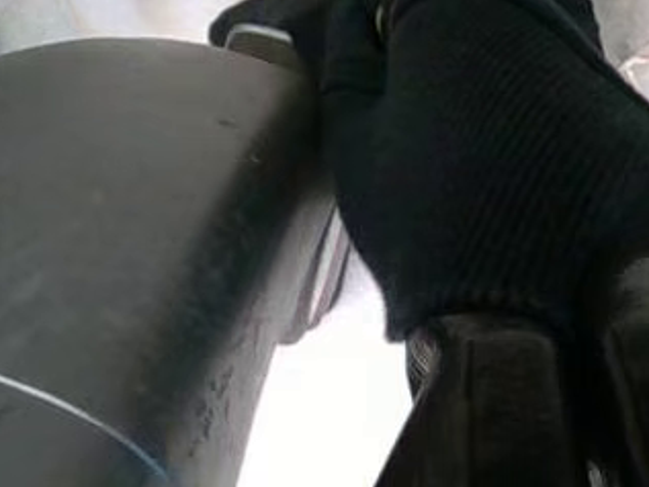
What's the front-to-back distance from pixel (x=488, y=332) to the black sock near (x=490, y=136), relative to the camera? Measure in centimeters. roughly 2.3cm
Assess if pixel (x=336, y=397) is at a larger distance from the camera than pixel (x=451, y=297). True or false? true
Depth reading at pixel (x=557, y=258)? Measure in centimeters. roughly 7.9cm
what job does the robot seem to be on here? Probably handling a piece of clothing
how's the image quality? It's soft and a bit blurry, with a blown-out white patch near the bottom middle.
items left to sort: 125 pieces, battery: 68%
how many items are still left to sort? There are 125 pieces left to sort.
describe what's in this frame A close-up of black ribbed knit fabric next to a smooth dark grey rounded object, with dark gripper parts in view and a bright pale background.
